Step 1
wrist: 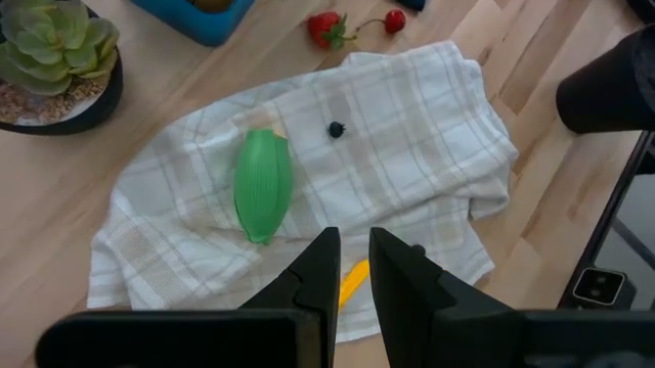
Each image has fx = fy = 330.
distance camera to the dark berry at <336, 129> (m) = 0.31
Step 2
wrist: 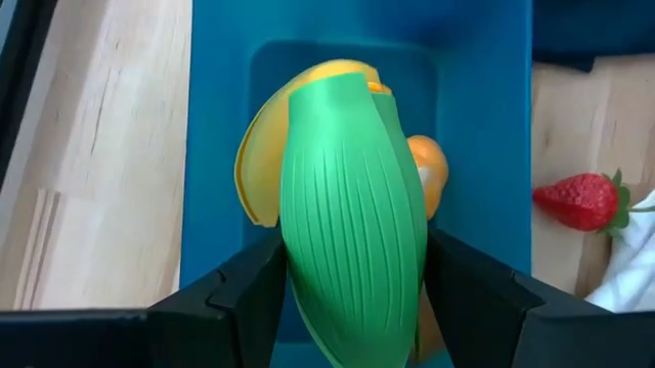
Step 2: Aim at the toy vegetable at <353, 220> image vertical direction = up
